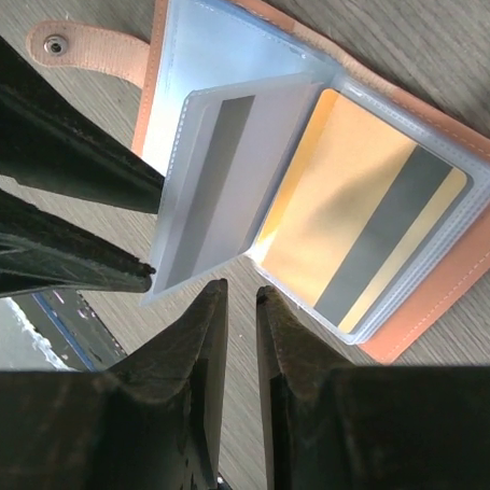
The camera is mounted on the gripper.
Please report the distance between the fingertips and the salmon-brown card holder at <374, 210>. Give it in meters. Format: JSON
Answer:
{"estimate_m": 0.054}
